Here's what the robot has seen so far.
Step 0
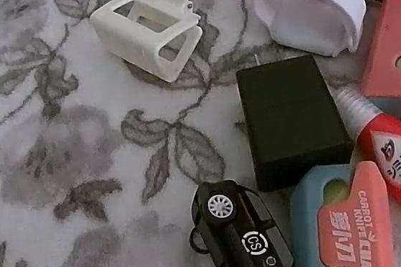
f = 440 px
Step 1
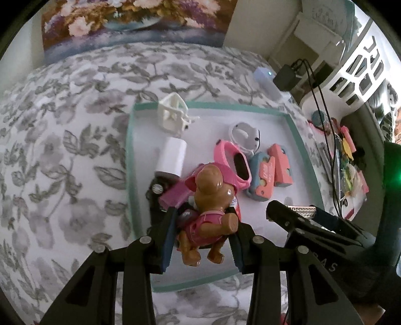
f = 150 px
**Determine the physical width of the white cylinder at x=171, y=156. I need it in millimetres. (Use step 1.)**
roughly 26 millimeters

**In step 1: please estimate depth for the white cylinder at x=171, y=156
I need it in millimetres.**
roughly 158 millimeters

